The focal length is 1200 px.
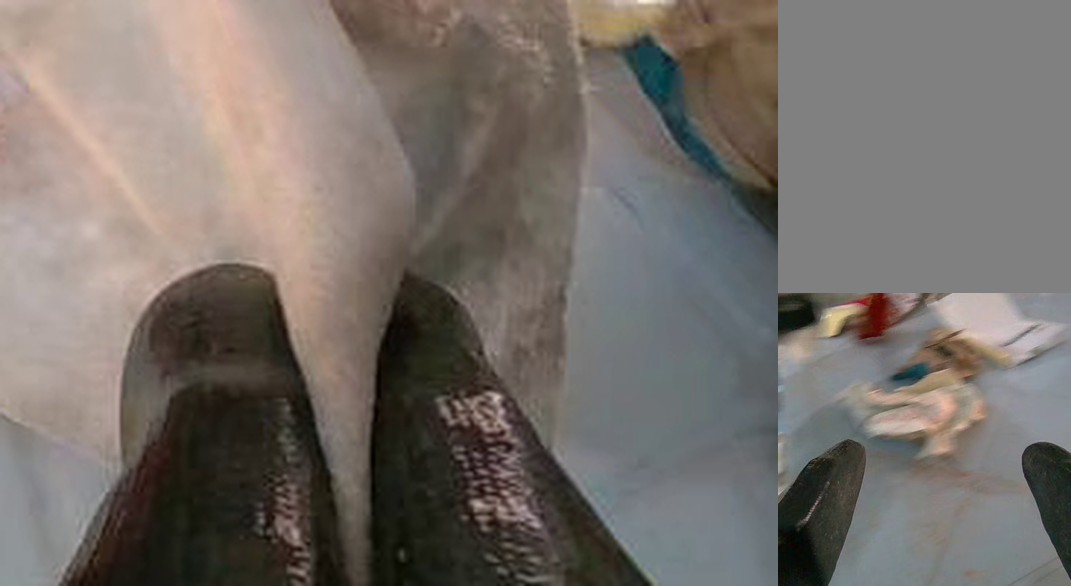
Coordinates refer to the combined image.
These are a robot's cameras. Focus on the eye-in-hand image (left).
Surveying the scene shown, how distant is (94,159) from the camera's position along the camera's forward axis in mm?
125

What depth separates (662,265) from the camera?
0.19 meters

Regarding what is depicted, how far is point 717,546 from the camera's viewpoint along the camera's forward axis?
0.15m

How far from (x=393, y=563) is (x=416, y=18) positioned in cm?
6.0

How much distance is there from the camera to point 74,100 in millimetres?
121

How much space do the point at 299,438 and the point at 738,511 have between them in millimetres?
102

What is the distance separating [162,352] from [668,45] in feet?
0.47

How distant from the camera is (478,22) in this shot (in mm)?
111

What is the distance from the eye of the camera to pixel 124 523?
6.4 cm

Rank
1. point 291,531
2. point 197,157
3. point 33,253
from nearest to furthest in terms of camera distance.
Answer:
point 291,531, point 197,157, point 33,253

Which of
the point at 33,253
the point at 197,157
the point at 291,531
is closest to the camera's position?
the point at 291,531

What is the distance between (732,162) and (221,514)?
0.482 ft

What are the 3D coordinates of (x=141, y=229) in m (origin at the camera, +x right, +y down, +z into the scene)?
(-0.026, -0.007, 0.123)

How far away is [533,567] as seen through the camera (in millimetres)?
64

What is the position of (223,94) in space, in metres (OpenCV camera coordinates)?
(-0.014, -0.017, 0.100)

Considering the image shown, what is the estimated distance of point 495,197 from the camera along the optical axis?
118 mm

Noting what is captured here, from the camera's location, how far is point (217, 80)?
101 mm

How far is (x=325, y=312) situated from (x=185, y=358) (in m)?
0.01

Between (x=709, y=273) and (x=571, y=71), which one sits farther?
(x=709, y=273)

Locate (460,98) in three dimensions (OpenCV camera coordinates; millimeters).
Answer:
(6, -18, 113)

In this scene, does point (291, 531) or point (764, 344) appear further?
point (764, 344)

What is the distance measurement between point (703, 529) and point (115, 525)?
10.7 cm
